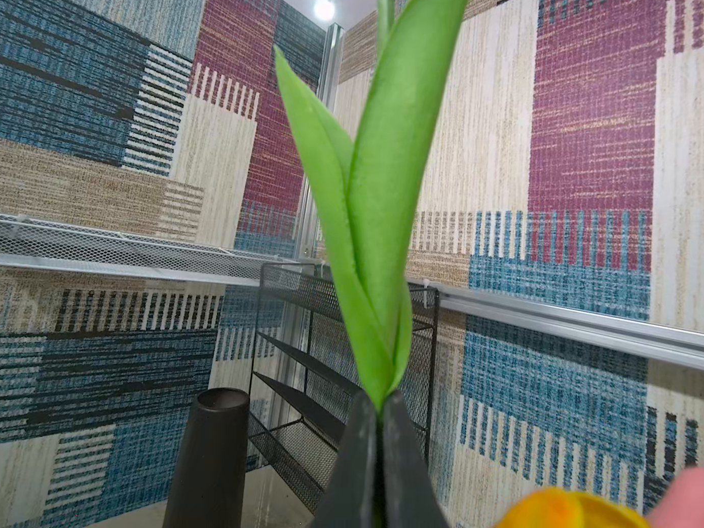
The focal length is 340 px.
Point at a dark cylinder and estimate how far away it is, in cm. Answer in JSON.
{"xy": [206, 497], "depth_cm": 40.6}
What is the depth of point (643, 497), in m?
0.344
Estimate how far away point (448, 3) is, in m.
0.079
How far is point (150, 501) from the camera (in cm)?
60.9
